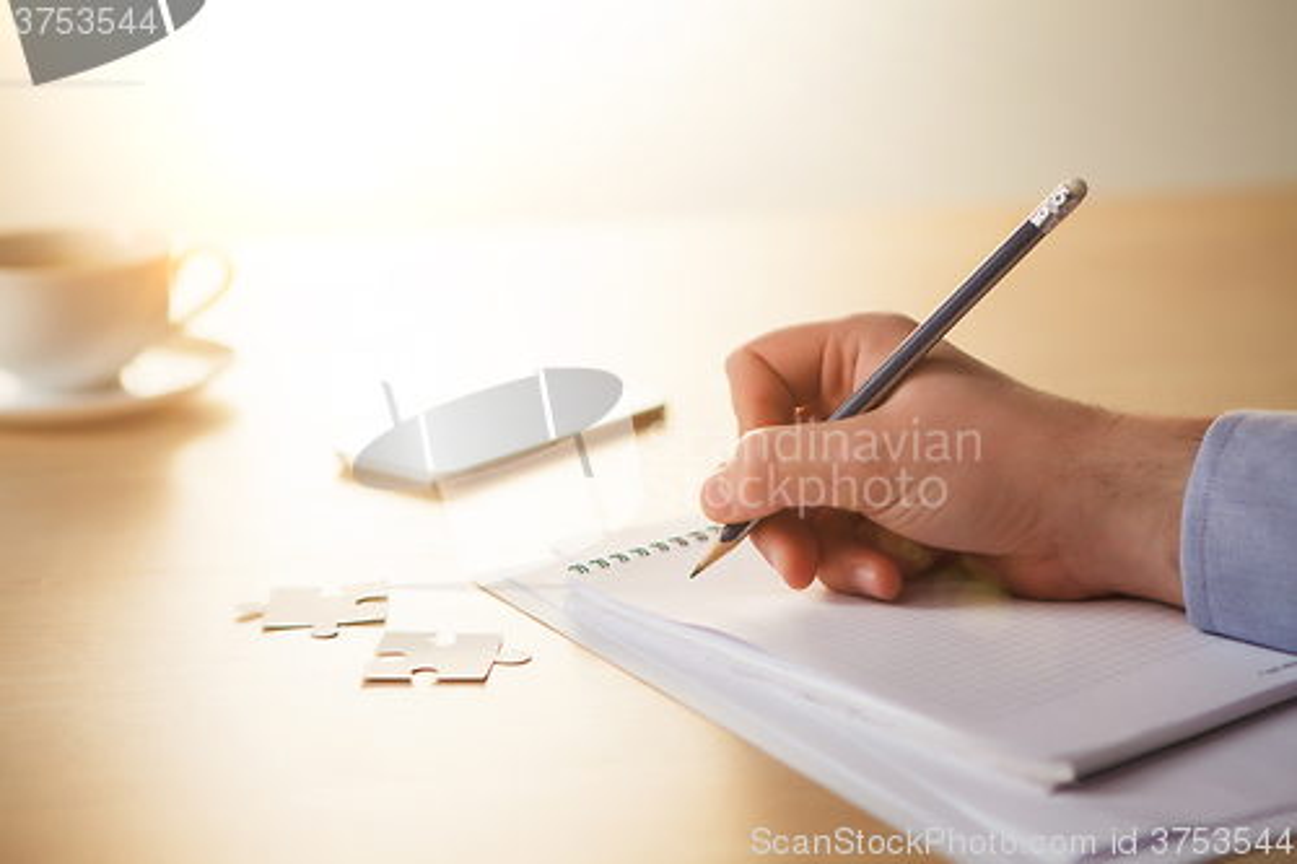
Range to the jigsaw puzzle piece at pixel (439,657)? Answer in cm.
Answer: 58.4 centimetres
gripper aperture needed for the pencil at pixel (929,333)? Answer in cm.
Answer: 0.7 centimetres
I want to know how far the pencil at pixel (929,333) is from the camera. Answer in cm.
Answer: 60.5 centimetres
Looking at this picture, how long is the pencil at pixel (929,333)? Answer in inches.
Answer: 7.2 inches
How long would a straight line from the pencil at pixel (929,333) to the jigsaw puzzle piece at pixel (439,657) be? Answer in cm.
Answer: 19.4 centimetres
